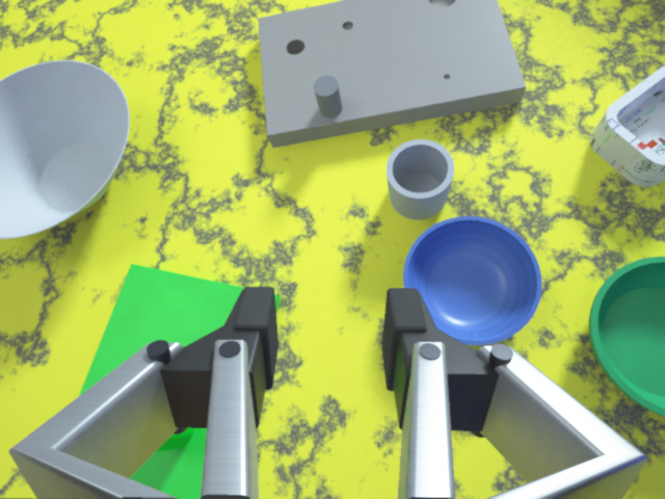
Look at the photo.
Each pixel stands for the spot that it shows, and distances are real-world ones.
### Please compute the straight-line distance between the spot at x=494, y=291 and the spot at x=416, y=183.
0.105 m.

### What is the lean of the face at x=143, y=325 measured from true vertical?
90 degrees.

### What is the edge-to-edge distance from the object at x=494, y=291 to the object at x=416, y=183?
0.016 m.

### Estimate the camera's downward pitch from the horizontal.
68 degrees.

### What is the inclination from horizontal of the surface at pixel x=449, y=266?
1 degree.

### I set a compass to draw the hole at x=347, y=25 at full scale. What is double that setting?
0.010 m.

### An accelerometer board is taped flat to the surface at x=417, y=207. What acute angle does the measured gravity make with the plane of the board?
2 degrees.

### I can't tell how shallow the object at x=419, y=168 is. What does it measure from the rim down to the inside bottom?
0.039 m.

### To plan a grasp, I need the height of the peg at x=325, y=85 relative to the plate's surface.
0.028 m.

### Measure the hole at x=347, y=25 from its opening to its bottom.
0.005 m.

